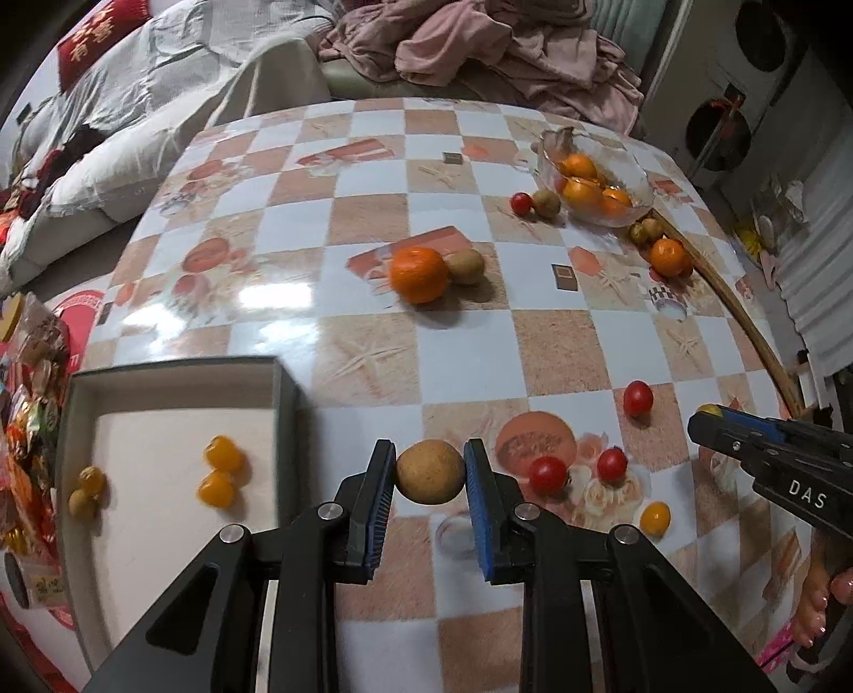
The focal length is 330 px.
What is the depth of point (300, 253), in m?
0.233
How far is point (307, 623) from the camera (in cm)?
4.0
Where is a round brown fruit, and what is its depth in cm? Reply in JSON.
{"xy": [429, 472], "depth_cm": 10.3}
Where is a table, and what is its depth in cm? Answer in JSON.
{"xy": [373, 176], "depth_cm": 27.6}
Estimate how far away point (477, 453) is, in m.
0.107
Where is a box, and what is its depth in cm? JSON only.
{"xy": [287, 395], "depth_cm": 16.8}
